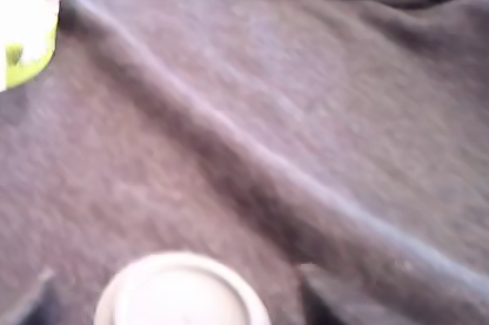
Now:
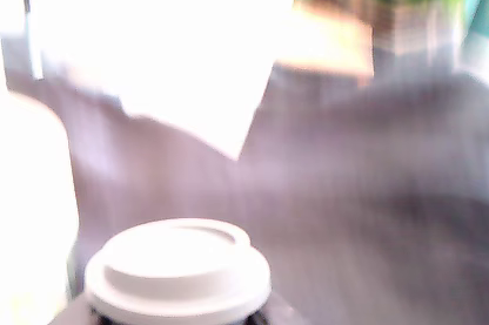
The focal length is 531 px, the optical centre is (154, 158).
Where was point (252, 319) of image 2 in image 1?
on the gripper
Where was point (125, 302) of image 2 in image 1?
moved
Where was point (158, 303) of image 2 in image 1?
moved
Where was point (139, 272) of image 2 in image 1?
moved
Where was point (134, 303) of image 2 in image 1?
moved
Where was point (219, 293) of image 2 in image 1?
moved
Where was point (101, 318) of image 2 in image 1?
on the gripper
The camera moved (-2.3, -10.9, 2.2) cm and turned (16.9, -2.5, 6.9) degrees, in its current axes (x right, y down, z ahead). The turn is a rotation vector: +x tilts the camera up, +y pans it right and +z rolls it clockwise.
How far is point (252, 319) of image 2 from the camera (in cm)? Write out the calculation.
Same point in image 1: it moves with the camera, so can't triangulate
Depth ≈ 10.3 cm
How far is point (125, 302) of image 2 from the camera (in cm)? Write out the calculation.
Same point in image 1: it moved, so can't triangulate
Depth ≈ 9.3 cm
